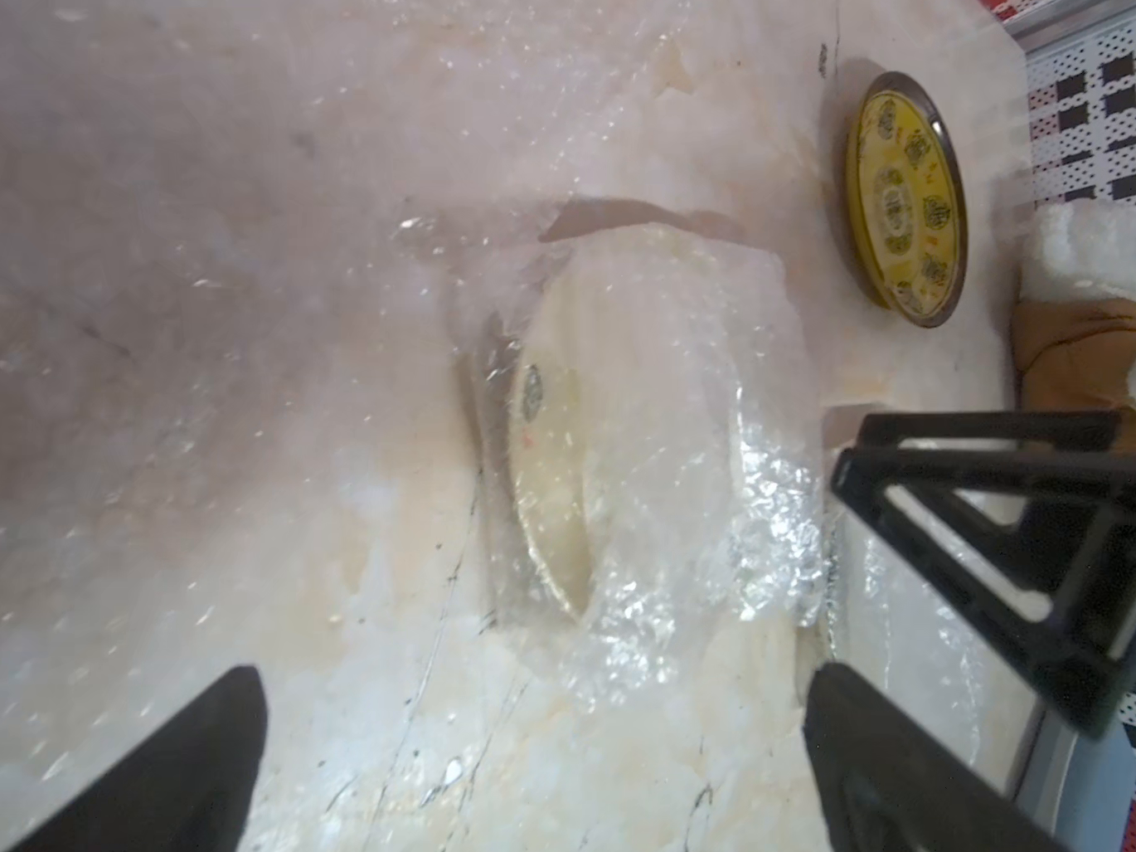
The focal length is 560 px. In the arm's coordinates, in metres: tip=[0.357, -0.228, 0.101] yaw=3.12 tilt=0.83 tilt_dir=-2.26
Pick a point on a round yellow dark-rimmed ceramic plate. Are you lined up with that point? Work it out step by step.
Round yellow dark-rimmed ceramic plate: at (904, 183)
Going straight down, the gripper lands at: (367, 599)
Gap right in the picture ≈ 0.347 m
Gap up in the picture ≈ 0.214 m
Picture right, in the arm's axes = (cos(yaw), sin(yaw)) = (cos(3.12), sin(3.12)) = (-1.000, 0.022)
Picture up, in the arm's axes = (-sin(yaw), cos(yaw)) = (-0.022, -1.000)
Move = gap right × picture right + gap up × picture up = 0.347 × (-1.000, 0.022) + 0.214 × (-0.022, -1.000) = (-0.352, -0.206) m
Goal = tip + move = (0.357, -0.228) + (-0.352, -0.206) = (0.005, -0.434) m
Length of the move = √((-0.352)² + (-0.206)²) = 0.408 m
Lined up (within 0.02 m)? 0.408 ≥ 0.02, so no
